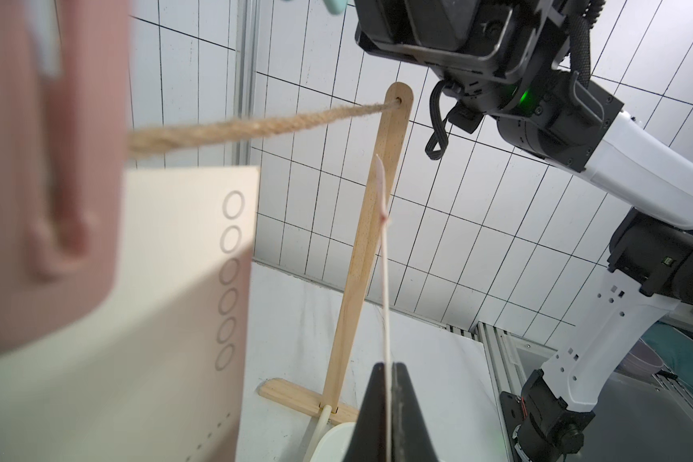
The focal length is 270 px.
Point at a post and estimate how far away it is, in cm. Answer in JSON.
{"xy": [394, 121], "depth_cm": 26.2}
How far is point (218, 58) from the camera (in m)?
0.54
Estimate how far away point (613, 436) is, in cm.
52.9
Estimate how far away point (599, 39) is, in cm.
48.7
